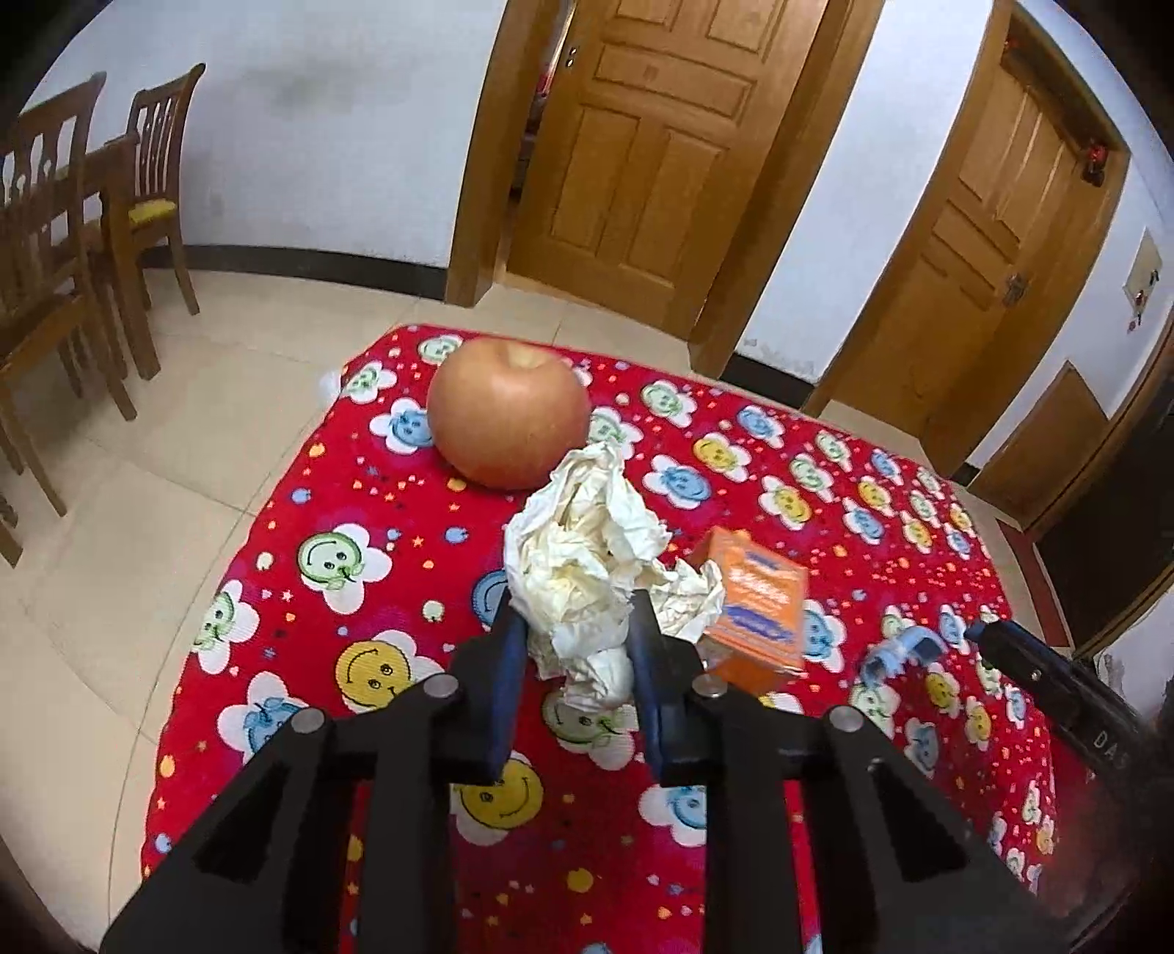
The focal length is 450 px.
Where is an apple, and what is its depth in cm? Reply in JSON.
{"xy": [509, 410], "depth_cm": 17.5}
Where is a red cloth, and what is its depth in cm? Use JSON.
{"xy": [352, 470], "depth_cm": 18.8}
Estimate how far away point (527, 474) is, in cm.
19.2
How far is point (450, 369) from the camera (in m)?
0.18
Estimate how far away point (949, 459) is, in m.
1.57
